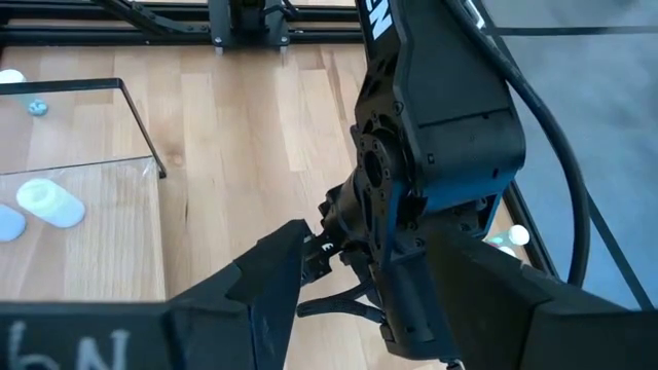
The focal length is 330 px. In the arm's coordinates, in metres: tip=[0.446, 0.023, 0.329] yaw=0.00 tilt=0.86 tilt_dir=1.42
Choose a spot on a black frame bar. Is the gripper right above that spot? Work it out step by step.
Black frame bar: pixel (99, 83)
Going straight down, the gripper lands at: (287, 324)
Gap right in the picture ≈ -0.187 m
Gap up in the picture ≈ 0.172 m
Picture right, in the arm's axes = (cos(yaw), sin(yaw)) = (cos(0.00), sin(0.00)) = (1.000, 0.000)
Picture up, in the arm's axes = (-sin(yaw), cos(yaw)) = (0.000, 1.000)
Move = gap right × picture right + gap up × picture up = -0.187 × (1.000, 0.000) + 0.172 × (0.000, 1.000) = (-0.187, 0.172) m
New position = tip + move = (0.446, 0.023) + (-0.187, 0.172) = (0.259, 0.195) m
Distance to move = √((-0.187)² + 0.172²) = 0.254 m
Lined up (within 0.02 m)? 0.254 ≥ 0.02, so no
